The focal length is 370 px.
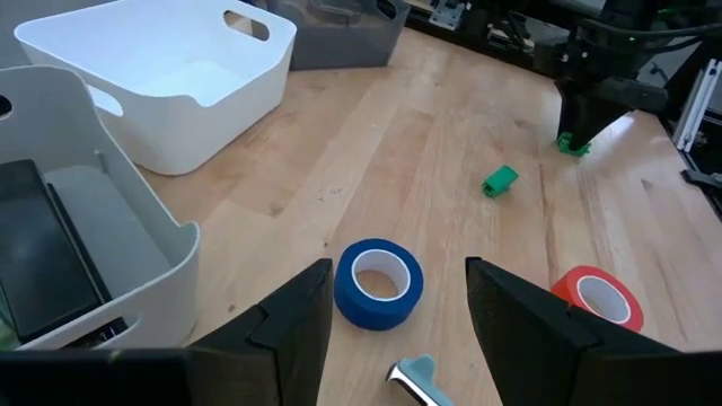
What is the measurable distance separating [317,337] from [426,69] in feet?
1.779

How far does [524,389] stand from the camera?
0.075m

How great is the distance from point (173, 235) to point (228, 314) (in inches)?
2.46

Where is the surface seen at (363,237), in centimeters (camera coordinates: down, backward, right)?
(2.5, -30.3, 0.0)

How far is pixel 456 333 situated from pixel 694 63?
0.654 meters

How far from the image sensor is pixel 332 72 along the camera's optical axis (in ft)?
1.598

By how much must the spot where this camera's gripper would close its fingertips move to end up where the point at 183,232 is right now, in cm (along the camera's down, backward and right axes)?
(-0.5, -8.2, -10.5)

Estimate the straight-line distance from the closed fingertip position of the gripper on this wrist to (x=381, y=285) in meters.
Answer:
0.166

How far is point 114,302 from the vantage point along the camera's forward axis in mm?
145

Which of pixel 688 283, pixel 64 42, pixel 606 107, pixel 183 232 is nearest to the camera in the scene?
pixel 183 232

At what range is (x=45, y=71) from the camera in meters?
0.236

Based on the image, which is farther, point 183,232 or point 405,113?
point 405,113

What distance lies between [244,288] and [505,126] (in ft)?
1.306

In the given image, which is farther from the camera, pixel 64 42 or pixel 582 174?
pixel 582 174

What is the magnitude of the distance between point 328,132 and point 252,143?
83 mm

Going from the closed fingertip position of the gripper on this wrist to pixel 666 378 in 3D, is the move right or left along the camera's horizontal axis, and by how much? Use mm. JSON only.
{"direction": "right", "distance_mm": 26}

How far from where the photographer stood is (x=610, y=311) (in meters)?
0.282

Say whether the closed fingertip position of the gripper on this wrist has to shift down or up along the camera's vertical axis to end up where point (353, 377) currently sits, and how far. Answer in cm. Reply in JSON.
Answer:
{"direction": "down", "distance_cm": 8.6}

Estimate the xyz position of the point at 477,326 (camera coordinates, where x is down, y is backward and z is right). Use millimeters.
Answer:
(32, -96, 30)

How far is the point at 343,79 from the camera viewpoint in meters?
0.482

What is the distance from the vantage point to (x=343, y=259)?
0.834 ft

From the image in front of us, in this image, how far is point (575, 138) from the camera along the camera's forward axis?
453 millimetres

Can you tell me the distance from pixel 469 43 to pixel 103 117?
0.595m

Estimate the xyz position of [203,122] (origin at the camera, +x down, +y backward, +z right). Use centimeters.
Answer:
(-6.7, -28.8, -12.7)

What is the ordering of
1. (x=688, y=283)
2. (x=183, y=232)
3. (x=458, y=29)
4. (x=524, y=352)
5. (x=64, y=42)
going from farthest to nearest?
1. (x=458, y=29)
2. (x=688, y=283)
3. (x=64, y=42)
4. (x=183, y=232)
5. (x=524, y=352)

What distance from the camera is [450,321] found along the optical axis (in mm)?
265

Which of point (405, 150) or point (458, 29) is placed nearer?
point (405, 150)
